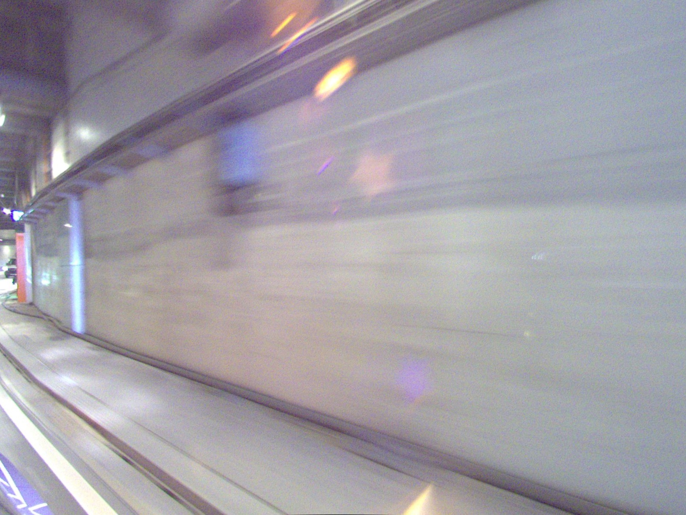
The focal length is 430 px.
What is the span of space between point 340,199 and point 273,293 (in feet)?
4.01

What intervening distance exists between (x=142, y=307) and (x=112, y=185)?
7.80ft

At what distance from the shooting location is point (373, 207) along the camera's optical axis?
3314 millimetres

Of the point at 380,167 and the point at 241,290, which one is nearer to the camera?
the point at 380,167

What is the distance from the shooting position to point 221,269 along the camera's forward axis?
478 cm

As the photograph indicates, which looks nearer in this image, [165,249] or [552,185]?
[552,185]

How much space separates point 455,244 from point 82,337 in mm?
8198

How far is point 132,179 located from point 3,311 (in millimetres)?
11489

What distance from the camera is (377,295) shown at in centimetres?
328

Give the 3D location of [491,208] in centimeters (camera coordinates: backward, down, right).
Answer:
(-269, -30, 93)

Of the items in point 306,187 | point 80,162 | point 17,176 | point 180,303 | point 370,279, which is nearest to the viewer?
point 370,279

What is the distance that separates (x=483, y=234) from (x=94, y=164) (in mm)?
6064

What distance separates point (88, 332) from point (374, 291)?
7.62m

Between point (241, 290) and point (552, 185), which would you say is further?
point (241, 290)

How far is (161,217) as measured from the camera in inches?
228

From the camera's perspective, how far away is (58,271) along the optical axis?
10514 mm

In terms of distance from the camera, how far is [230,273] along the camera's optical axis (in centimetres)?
468

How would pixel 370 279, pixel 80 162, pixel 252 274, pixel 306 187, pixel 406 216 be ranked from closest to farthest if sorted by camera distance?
1. pixel 406 216
2. pixel 370 279
3. pixel 306 187
4. pixel 252 274
5. pixel 80 162

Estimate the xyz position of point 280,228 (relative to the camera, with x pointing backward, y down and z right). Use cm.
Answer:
(-409, -27, -60)

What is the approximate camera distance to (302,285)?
12.7 ft

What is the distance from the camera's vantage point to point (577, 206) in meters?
2.38

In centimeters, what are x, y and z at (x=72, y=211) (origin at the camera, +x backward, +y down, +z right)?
(-868, -90, -551)

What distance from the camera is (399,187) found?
3.16m
